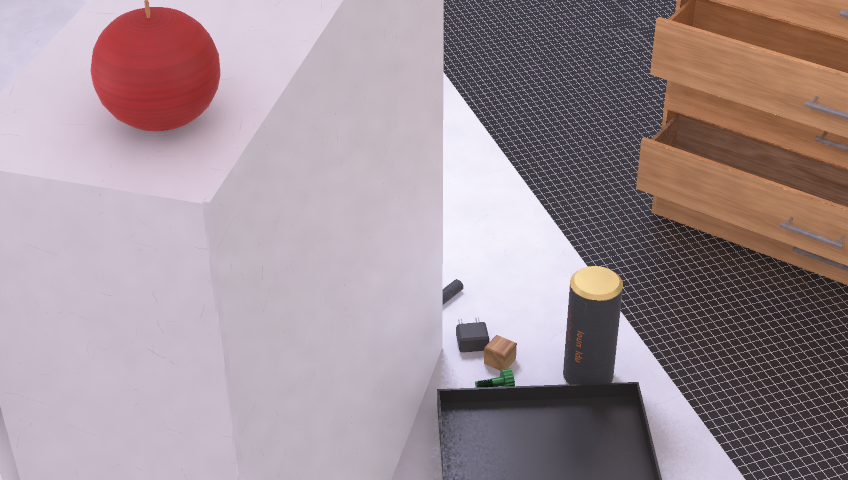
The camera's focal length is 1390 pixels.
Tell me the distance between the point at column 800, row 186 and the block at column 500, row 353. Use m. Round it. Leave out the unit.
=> 1.7
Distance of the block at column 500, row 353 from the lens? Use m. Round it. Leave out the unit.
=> 1.5
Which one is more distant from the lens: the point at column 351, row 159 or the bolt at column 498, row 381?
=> bolt at column 498, row 381
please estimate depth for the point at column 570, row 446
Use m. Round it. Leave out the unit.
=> 1.4
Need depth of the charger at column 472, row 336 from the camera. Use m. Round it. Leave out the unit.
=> 1.5
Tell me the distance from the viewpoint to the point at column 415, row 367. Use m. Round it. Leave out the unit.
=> 1.4
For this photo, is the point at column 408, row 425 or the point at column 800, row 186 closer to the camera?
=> point at column 408, row 425
